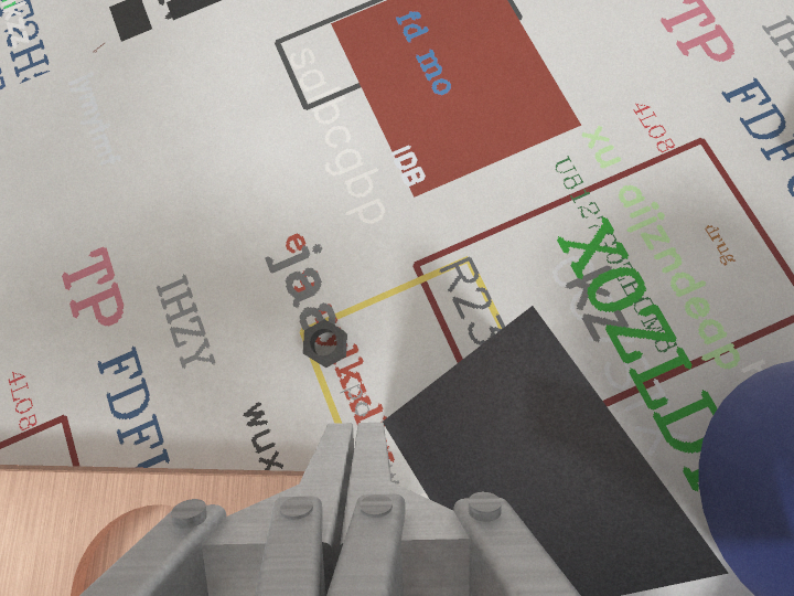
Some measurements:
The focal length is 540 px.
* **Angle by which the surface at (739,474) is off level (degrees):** 90
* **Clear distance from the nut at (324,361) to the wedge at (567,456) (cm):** 2.4
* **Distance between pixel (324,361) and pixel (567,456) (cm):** 7.7
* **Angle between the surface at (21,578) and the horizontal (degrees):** 0
